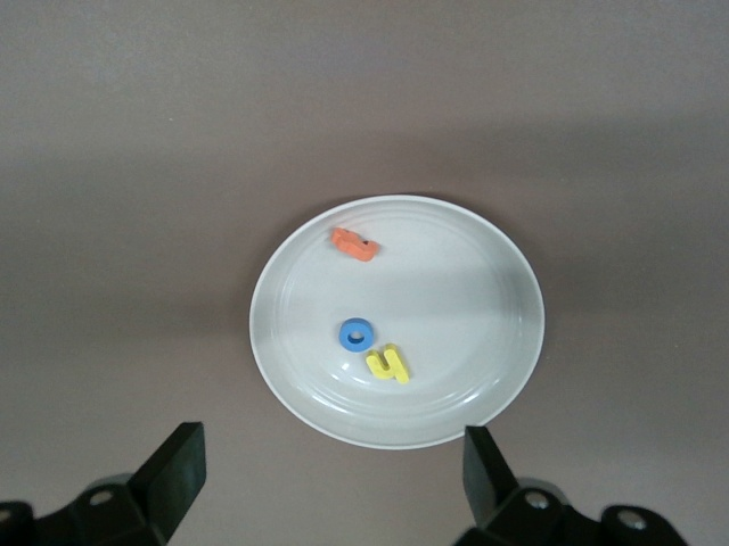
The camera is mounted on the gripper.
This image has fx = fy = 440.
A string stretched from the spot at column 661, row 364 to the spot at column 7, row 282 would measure 19.1 in.
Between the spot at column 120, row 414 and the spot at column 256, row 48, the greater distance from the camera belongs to the spot at column 120, row 414.
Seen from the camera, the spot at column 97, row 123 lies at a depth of 10.7 in.
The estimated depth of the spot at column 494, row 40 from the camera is 9.8 in.
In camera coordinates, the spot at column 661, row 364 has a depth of 12.8 in.
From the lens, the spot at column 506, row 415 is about 13.7 in away.
